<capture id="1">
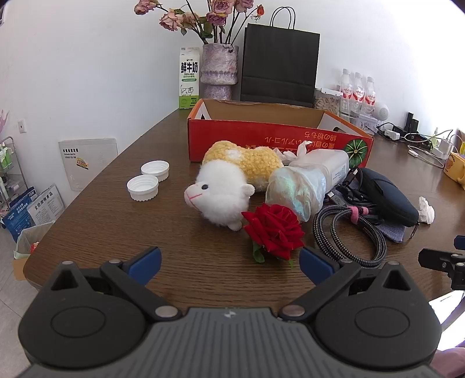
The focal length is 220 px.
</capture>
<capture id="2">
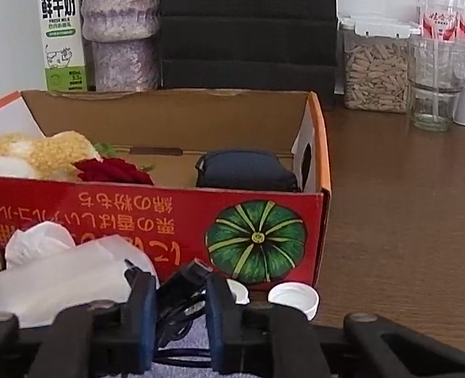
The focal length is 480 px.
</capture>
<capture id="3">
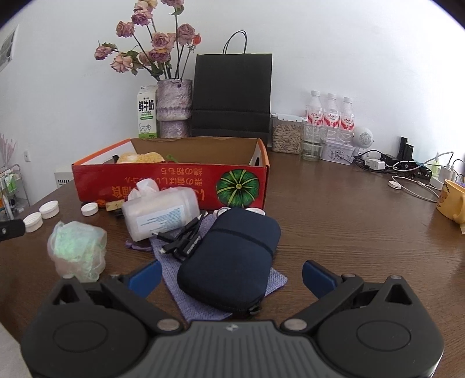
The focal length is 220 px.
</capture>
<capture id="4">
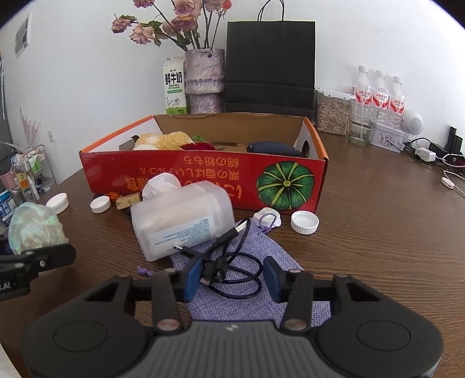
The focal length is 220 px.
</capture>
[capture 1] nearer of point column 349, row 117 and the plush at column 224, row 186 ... The plush at column 224, row 186.
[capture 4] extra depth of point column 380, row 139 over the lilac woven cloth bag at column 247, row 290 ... 316 millimeters.
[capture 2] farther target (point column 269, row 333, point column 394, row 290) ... Point column 394, row 290.
